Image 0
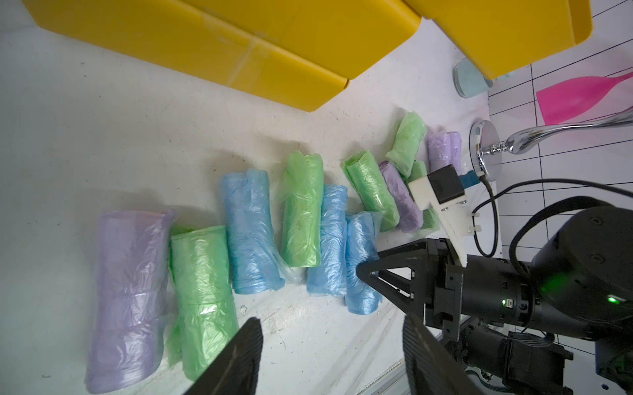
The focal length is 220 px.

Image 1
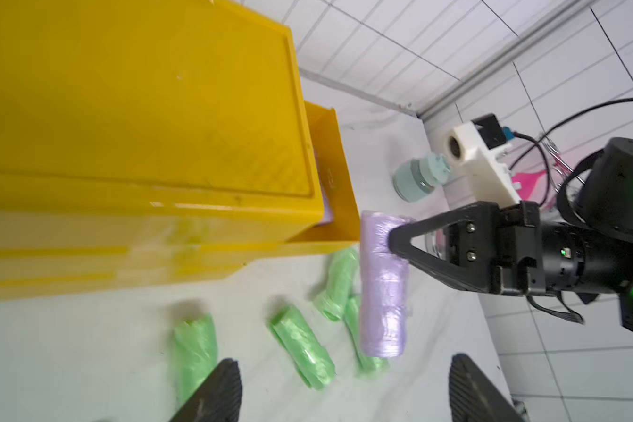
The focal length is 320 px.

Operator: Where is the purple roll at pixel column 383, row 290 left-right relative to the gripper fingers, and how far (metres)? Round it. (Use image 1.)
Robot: Just about 0.04 m to the right.
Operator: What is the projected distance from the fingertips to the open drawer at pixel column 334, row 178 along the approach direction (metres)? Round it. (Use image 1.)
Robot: The open drawer at pixel column 334, row 178 is 0.32 m ahead.
